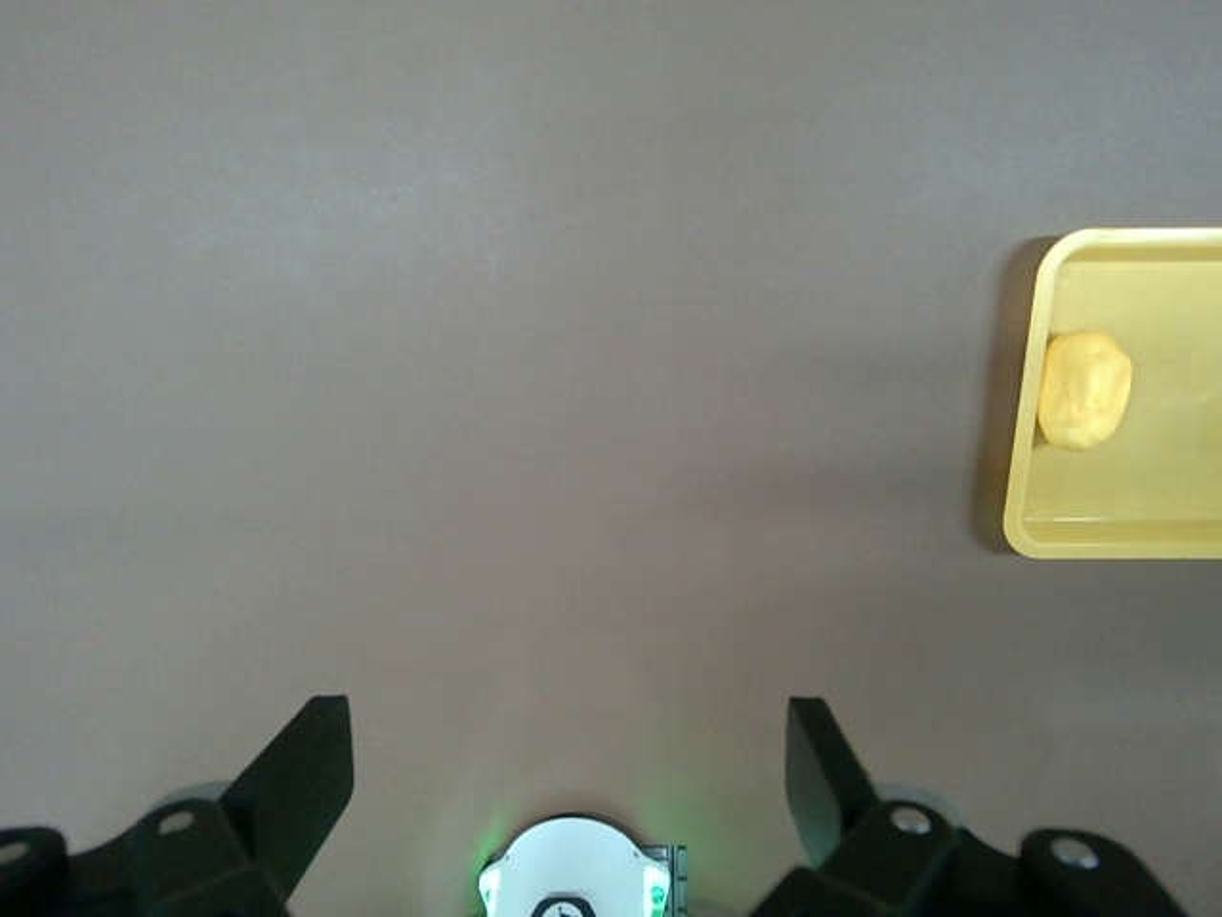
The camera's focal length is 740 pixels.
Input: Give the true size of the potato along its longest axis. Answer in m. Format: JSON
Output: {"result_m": 0.091}
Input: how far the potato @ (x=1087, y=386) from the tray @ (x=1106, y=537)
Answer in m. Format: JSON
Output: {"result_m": 0.141}
